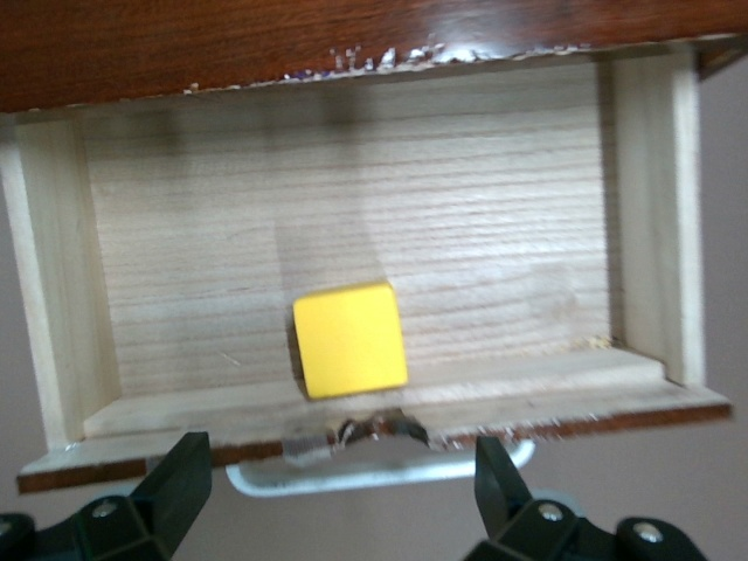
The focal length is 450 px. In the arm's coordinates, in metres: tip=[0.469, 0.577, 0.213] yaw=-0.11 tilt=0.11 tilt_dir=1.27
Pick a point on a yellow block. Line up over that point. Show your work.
Yellow block: at (348, 332)
Where the gripper would land: (351, 401)
Error right in the image ≈ -0.001 m
Error up in the image ≈ 0.036 m
Image right, in the arm's axes = (cos(yaw), sin(yaw)) = (cos(-0.11), sin(-0.11)) = (0.994, -0.110)
Image up, in the arm's axes = (-sin(yaw), cos(yaw)) = (0.110, 0.994)
Move = error right × image right + error up × image up = -0.001 × (0.994, -0.110) + 0.036 × (0.110, 0.994) = (0.003, 0.036) m
New position = tip + move = (0.469, 0.577) + (0.003, 0.036) = (0.472, 0.613) m
Length of the move = √(0.003² + 0.036²) = 0.036 m
Lined up before moving (within 0.02 m)? 0.036 ≥ 0.02, so no
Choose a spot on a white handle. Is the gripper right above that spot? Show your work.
White handle: at (255, 479)
Where the gripper would land: (351, 401)
Error right in the image ≈ -0.052 m
Error up in the image ≈ -0.042 m
Image right, in the arm's axes = (cos(yaw), sin(yaw)) = (cos(-0.11), sin(-0.11)) = (0.994, -0.110)
Image up, in the arm's axes = (-sin(yaw), cos(yaw)) = (0.110, 0.994)
Move = error right × image right + error up × image up = -0.052 × (0.994, -0.110) + (-0.042) × (0.110, 0.994) = (-0.056, -0.036) m
New position = tip + move = (0.469, 0.577) + (-0.056, -0.036) = (0.413, 0.541) m
Length of the move = √((-0.056)² + (-0.036)²) = 0.067 m
Lined up (within 0.02 m)? 0.067 ≥ 0.02, so no
